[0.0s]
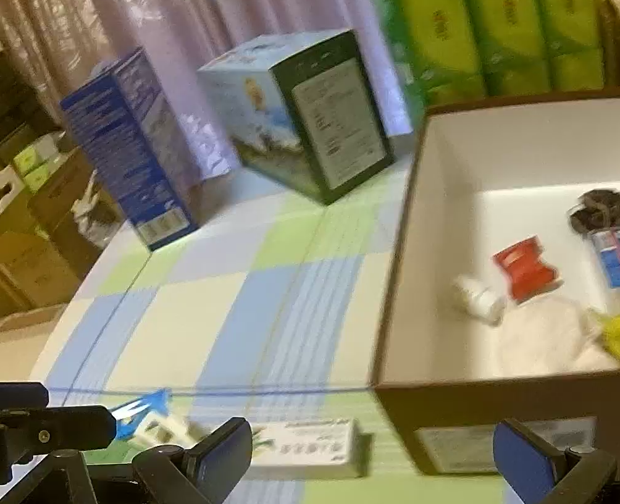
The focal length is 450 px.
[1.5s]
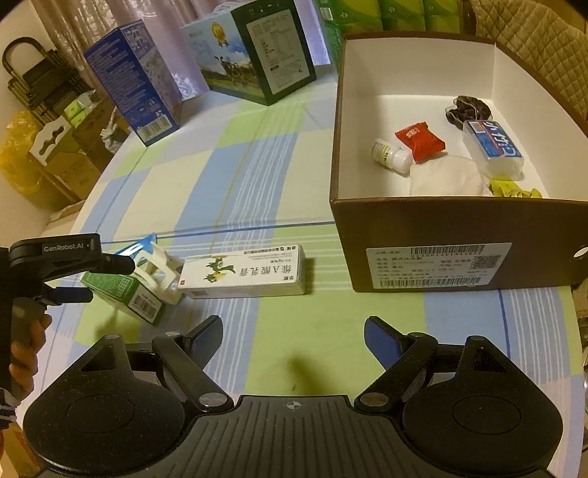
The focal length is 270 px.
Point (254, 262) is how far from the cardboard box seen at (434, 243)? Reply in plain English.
They're about 15.7 centimeters apart.
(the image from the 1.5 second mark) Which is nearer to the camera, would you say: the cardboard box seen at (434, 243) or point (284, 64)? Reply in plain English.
Pretty sure it's the cardboard box seen at (434, 243).
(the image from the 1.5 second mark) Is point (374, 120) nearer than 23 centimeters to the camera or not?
no
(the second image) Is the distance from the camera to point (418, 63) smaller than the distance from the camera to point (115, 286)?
no
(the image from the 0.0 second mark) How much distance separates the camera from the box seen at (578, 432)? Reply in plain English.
Somewhere near 21.0 centimeters.
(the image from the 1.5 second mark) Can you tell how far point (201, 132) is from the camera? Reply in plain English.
Around 48.0 centimeters.
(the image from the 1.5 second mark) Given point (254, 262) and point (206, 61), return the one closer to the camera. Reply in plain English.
Point (254, 262), by the look of it.
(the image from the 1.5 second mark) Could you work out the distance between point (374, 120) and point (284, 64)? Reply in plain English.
Roughly 21.2 centimeters in a straight line.
